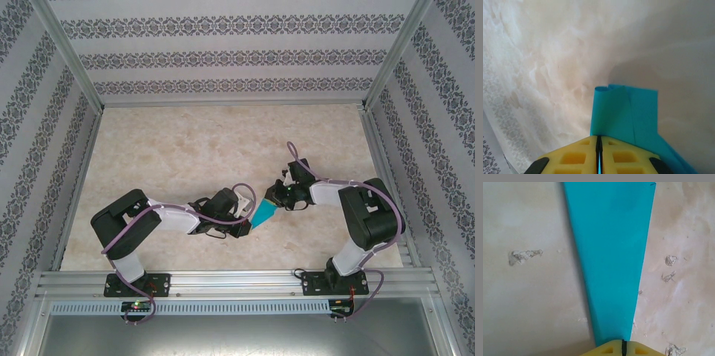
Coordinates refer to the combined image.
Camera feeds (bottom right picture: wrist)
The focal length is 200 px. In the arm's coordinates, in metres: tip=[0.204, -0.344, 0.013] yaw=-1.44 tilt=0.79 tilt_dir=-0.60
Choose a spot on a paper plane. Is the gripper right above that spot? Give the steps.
Paper plane: at (611, 234)
Where the gripper would land: (619, 350)
Error right in the picture: about -0.008 m
Error up in the picture: about 0.056 m
Picture right, in the arm's axes = (cos(yaw), sin(yaw)) = (cos(-1.44), sin(-1.44)) = (0.130, -0.991)
Picture up, in the arm's axes = (-sin(yaw), cos(yaw)) = (0.991, 0.130)
Move = error right * picture right + error up * picture up = -0.008 * (0.130, -0.991) + 0.056 * (0.991, 0.130) = (0.054, 0.015) m
New position = tip + move = (0.204, -0.344) + (0.054, 0.015) = (0.258, -0.329) m
Distance to move = sqrt(0.054^2 + 0.015^2) = 0.056 m
Lined up (within 0.02 m)? 0.056 >= 0.02, so no
